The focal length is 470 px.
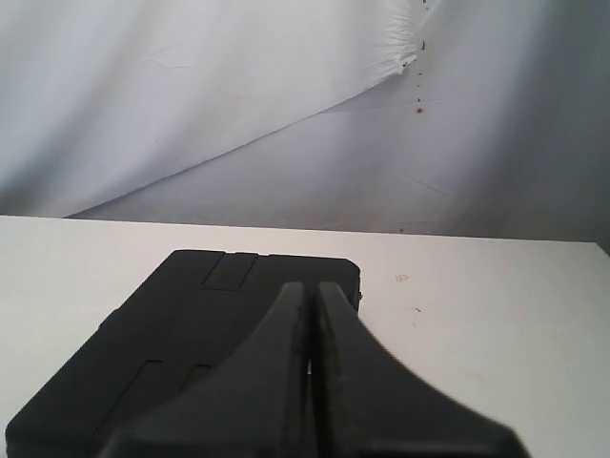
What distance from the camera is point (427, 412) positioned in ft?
0.202

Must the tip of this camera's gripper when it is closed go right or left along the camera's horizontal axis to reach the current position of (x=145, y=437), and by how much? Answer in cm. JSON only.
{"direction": "left", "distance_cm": 1.9}

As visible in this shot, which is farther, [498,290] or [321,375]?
[498,290]

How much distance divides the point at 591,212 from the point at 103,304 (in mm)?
863

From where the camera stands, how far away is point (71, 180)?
39.44 inches

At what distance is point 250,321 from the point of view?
1.342 feet

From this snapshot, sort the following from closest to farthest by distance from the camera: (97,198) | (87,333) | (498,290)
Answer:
(87,333), (498,290), (97,198)

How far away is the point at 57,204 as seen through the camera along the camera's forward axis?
3.396 ft

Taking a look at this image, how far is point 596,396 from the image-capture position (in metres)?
0.406

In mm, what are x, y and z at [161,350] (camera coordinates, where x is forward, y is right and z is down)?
(374, -113, 111)

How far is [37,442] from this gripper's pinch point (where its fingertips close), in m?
0.270

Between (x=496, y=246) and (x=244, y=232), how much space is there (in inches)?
14.24

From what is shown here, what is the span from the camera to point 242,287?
462 millimetres

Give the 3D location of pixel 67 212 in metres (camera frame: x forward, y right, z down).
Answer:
(1.043, -0.521, 0.005)

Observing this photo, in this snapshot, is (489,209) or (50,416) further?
(489,209)

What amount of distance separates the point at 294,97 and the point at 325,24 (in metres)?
0.140

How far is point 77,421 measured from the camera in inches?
12.14

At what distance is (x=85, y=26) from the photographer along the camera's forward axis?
33.62 inches

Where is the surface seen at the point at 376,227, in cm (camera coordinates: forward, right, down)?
(98.9, 15.2, 3.7)

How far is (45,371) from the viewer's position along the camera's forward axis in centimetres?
42.8

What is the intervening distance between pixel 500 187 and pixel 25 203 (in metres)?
1.000

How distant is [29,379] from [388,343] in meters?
0.330

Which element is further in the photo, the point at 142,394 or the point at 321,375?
the point at 142,394

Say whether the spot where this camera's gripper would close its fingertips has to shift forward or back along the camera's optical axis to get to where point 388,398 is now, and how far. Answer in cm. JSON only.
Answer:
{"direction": "back", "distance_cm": 5.4}

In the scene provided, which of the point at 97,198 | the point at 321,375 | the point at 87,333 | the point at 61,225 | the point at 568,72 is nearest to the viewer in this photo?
the point at 321,375

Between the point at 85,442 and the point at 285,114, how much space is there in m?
0.695

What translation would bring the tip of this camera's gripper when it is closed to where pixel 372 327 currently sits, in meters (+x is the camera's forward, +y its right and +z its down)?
(0.370, 0.069, 0.089)
